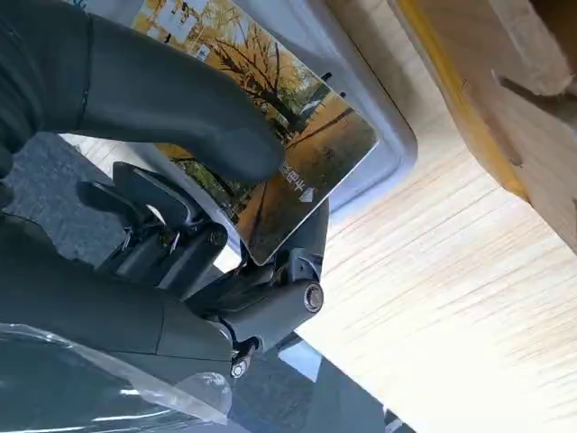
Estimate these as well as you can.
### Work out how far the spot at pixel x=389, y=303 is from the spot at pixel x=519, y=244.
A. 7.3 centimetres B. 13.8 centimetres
A

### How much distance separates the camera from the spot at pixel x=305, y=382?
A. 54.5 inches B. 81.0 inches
A

